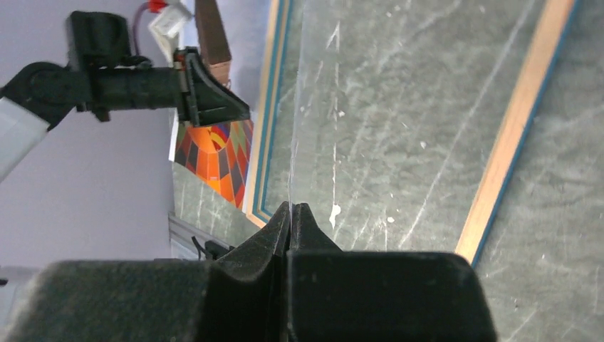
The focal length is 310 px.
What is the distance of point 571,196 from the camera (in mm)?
245

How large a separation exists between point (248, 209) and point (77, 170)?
389 millimetres

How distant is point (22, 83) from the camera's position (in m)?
0.332

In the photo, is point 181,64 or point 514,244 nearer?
point 514,244

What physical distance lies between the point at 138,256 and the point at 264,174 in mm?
474

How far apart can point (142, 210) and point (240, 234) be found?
0.315 meters

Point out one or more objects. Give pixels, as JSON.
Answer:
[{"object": "thin clear sheet", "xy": [295, 164]}]

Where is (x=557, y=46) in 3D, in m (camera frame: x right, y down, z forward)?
(0.197, -0.097, 0.241)

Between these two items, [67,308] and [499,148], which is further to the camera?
[499,148]

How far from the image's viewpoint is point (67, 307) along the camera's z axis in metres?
0.030

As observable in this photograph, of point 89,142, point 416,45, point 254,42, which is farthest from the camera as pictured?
point 89,142

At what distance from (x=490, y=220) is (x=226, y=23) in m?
0.496

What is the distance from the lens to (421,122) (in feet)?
1.058

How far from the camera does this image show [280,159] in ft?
1.570

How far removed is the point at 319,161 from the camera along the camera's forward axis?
1.396ft

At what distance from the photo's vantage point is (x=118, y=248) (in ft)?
2.354

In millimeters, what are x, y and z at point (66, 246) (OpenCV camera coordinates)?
(-505, 160, 640)

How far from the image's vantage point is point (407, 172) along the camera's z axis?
33.9 centimetres
